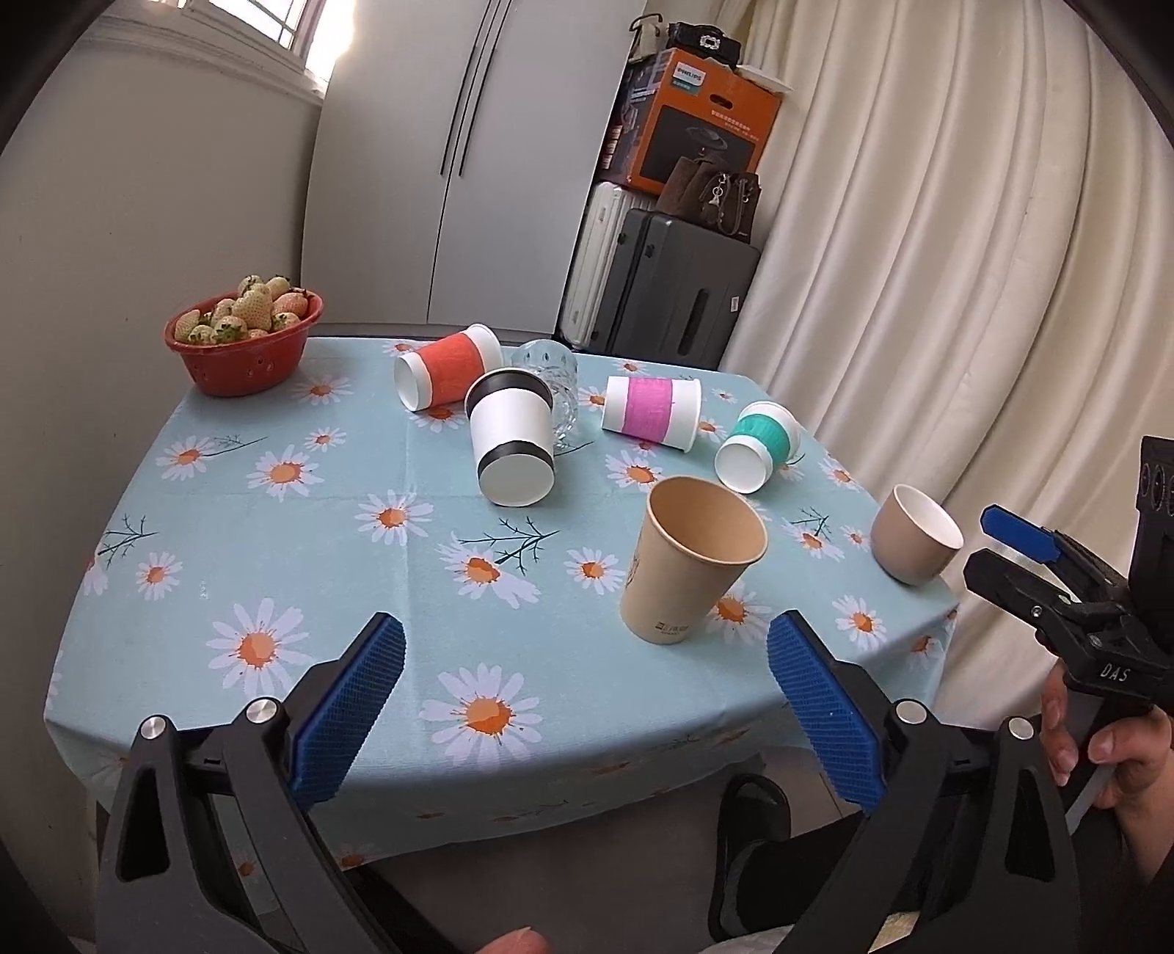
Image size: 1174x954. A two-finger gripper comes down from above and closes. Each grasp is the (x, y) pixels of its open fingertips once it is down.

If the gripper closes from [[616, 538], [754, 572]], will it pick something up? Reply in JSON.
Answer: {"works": true}

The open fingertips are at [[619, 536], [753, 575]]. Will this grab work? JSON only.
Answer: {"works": true}

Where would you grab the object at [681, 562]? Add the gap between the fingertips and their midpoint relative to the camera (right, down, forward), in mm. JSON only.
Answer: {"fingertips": [[623, 516], [756, 590]], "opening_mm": 90, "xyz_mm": [58, 36, 256]}

